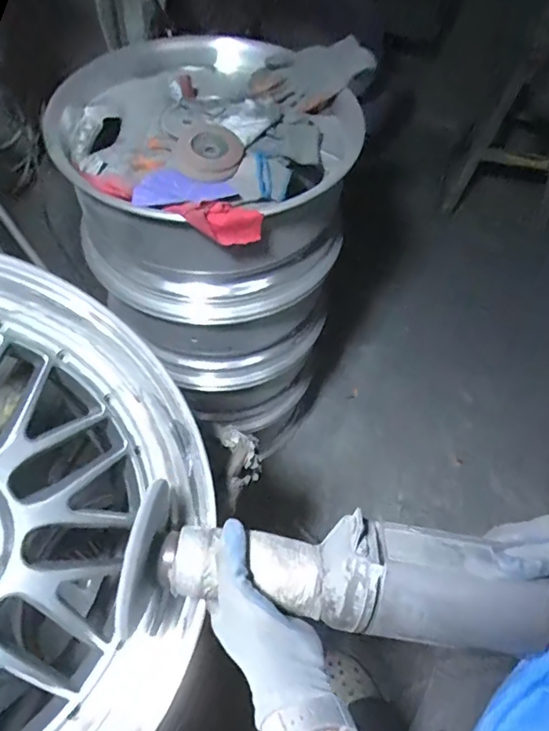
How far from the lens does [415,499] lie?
53.15 inches

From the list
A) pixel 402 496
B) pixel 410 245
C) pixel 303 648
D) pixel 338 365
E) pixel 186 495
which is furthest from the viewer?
pixel 410 245

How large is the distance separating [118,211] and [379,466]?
3.203 feet

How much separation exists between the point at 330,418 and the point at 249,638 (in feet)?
3.455

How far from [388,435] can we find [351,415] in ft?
0.394

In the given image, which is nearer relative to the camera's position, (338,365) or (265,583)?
(265,583)

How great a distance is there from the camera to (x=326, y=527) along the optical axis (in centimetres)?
131.3

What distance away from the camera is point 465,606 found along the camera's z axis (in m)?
0.437

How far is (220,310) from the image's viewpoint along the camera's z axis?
870 millimetres

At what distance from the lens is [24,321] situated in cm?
51.0

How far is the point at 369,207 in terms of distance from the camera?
1833mm

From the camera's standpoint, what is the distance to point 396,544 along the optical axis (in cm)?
45.4

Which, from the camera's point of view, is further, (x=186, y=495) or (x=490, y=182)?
(x=490, y=182)

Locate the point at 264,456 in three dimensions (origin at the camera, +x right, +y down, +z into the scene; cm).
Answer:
(-2.7, 24.1, 134.2)

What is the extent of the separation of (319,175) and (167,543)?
2.027 ft

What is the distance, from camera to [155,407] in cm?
54.4

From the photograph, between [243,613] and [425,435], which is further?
[425,435]

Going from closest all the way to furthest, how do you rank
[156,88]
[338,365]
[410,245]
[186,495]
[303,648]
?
[303,648] → [186,495] → [156,88] → [338,365] → [410,245]

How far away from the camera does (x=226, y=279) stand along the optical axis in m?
0.825

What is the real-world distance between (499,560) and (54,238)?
947mm

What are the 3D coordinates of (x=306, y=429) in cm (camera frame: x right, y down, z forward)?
(8.9, 17.7, 140.5)

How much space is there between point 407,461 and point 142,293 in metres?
0.898

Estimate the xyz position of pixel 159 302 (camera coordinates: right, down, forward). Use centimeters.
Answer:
(-19.7, -10.8, 86.6)
